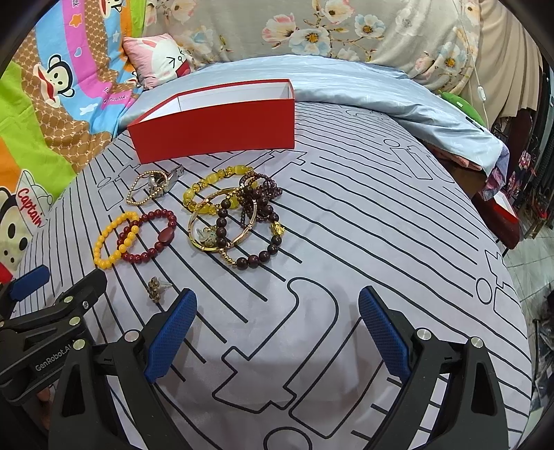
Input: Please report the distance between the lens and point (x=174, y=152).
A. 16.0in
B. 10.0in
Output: B.
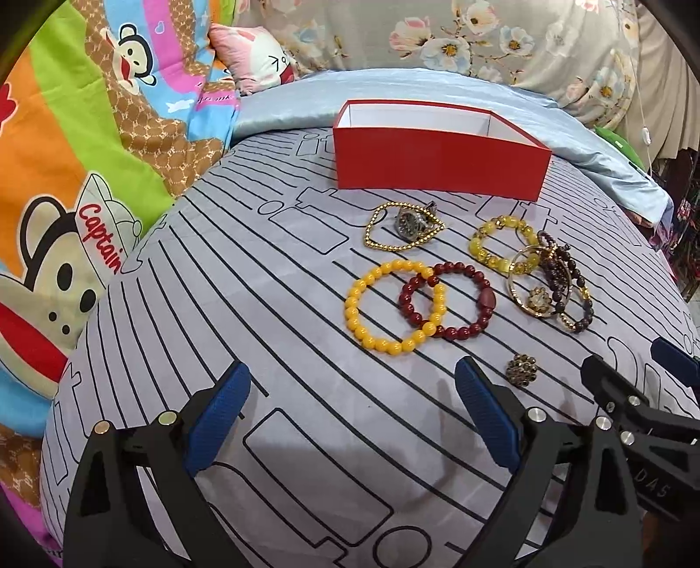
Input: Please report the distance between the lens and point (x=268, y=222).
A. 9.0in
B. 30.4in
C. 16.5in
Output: A.
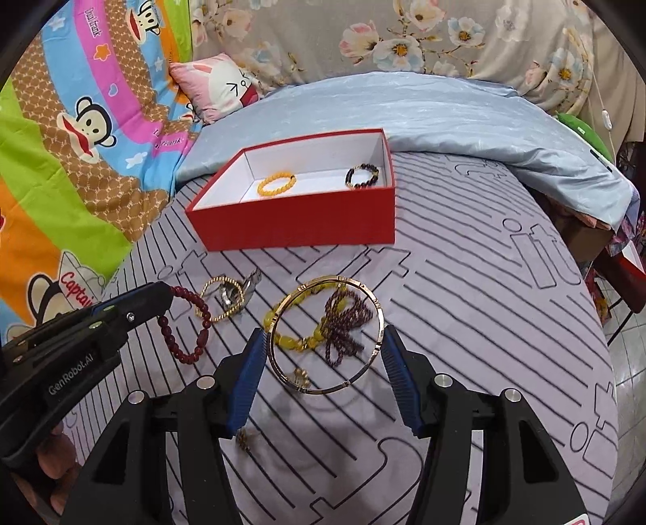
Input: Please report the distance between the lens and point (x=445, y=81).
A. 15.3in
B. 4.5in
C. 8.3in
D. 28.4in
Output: D.
